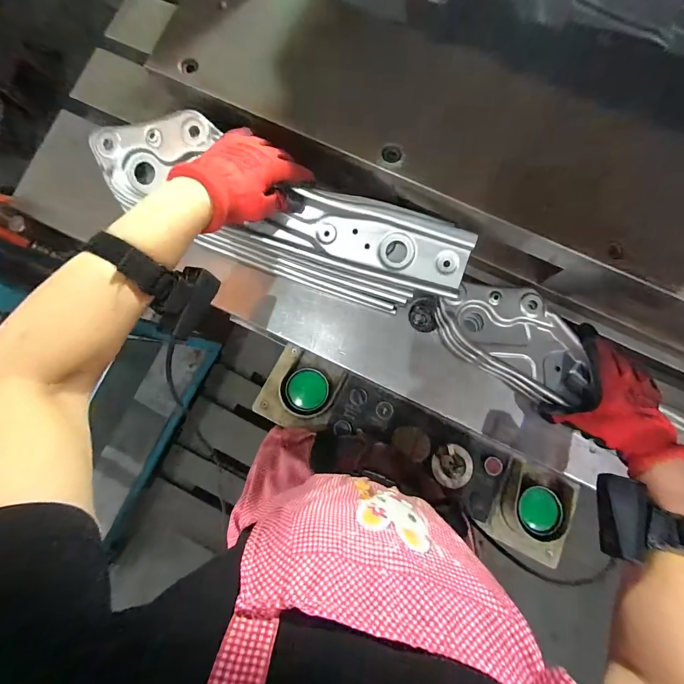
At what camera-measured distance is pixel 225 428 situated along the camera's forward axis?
1.50 meters

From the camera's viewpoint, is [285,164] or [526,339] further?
[526,339]

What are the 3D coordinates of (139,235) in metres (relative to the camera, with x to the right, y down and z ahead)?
(-0.169, -0.088, 0.287)

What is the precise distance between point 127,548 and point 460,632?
1.59m

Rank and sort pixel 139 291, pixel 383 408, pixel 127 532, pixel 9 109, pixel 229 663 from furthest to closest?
pixel 9 109 → pixel 127 532 → pixel 383 408 → pixel 139 291 → pixel 229 663

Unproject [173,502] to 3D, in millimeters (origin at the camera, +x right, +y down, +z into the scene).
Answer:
(-696, 661, 1423)

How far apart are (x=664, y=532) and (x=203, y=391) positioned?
141.5 cm

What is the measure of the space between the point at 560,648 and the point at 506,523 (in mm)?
185

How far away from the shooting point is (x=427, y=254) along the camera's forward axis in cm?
39.7

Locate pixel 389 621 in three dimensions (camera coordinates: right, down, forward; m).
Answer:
(0.027, 0.156, 0.193)

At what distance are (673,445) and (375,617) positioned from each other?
348mm

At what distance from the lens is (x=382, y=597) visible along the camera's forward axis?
20.4cm

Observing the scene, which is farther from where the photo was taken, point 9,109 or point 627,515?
point 9,109

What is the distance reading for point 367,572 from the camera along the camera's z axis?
216 millimetres

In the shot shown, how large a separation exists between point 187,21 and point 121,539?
5.301 feet

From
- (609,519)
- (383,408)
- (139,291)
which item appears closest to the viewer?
(139,291)

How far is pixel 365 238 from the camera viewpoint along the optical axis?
39.8 centimetres

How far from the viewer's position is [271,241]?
0.40 meters

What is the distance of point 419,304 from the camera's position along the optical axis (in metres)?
0.52

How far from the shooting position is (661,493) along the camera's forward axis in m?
0.33

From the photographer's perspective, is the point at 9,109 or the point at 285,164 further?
the point at 9,109

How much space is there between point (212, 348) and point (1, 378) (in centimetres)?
122.2

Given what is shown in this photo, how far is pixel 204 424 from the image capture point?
146.1 cm
